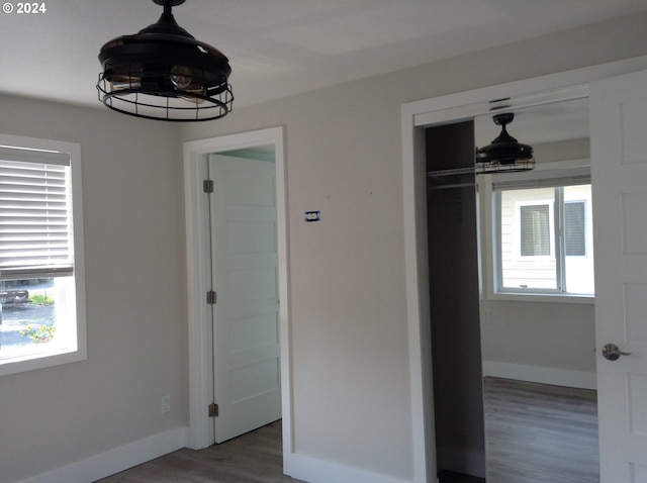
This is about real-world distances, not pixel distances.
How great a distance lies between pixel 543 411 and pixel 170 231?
2.78 metres

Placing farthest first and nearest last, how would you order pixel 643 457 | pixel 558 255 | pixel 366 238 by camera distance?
1. pixel 366 238
2. pixel 558 255
3. pixel 643 457

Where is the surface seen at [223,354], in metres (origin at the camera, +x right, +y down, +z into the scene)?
(-0.76, 0.86, 4.25)

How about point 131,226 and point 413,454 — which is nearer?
point 413,454

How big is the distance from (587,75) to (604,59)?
9cm

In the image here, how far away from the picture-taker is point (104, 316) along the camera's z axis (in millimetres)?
3742

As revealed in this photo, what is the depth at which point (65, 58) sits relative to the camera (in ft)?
8.89

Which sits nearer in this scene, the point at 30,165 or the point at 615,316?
the point at 615,316

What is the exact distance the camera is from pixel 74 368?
3.58 m

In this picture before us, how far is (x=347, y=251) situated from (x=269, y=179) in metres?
1.63

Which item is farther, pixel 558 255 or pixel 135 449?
pixel 135 449

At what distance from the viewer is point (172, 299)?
164 inches

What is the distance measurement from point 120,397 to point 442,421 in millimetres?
2162

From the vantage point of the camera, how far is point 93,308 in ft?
12.1

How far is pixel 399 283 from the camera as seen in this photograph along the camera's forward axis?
10.2ft

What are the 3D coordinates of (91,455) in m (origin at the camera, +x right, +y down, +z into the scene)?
(-1.51, 1.39, 3.64)

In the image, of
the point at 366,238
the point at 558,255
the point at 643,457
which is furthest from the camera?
the point at 366,238

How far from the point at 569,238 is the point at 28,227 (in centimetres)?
305

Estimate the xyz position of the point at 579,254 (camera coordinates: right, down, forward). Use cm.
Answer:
(121, 6, 263)

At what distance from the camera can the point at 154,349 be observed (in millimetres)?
4047

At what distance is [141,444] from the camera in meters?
3.92

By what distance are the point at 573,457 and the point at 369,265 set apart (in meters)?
1.41

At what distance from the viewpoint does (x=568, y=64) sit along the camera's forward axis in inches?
101
